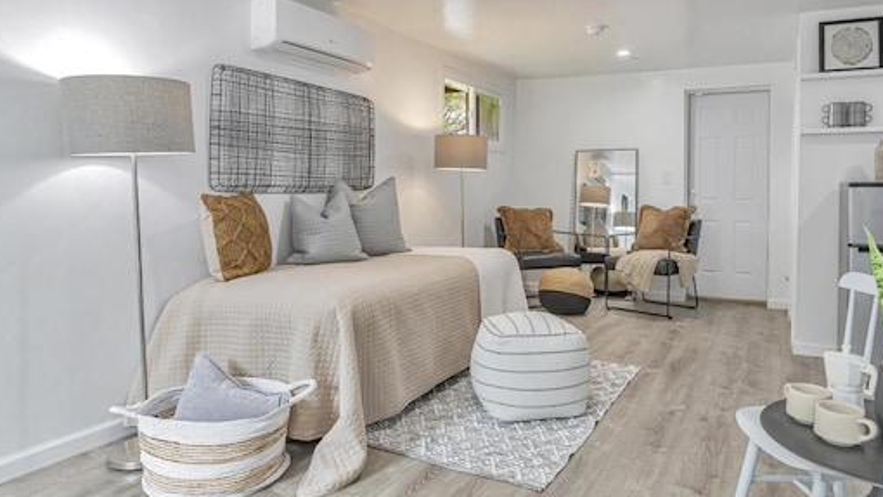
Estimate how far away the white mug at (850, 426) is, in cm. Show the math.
Opposite edges: (812, 428), (878, 428)
Actual span ≈ 12.6 cm
Apparent span = 878 - 812 = 66 px
Focal length ≈ 590 px
Distance = focal length × actual span / apparent span = 590 × 12.6 / 66 = 112.6 cm
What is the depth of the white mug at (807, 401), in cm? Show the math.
Opposite edges: (784, 397), (831, 397)
Actual span ≈ 10.1 cm
Apparent span = 831 - 784 = 47 px
Distance = focal length × actual span / apparent span = 590 × 10.1 / 47 = 126.8 cm
